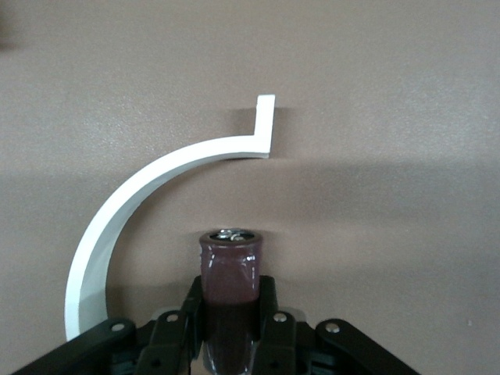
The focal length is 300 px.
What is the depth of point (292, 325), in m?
0.11
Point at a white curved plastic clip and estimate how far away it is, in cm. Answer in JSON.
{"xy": [86, 312], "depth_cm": 14.0}
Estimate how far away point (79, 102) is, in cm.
15.1
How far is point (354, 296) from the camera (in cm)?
15.9
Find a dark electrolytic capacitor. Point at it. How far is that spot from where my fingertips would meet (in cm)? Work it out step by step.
Where the fingertips would meet: at (233, 305), depth ≈ 16.4 cm
Dark electrolytic capacitor: at (231, 251), depth ≈ 13.0 cm
Forward = object depth − fingertip depth = 13.0 − 16.4 = -3.4 cm
Right of the fingertips ≈ 0.1 cm
Down from the fingertips ≈ -3.6 cm
Distance = √(forward² + right² + down²) = √((-3.4)² + 0.1² + (-3.6)²) = 5.0 cm
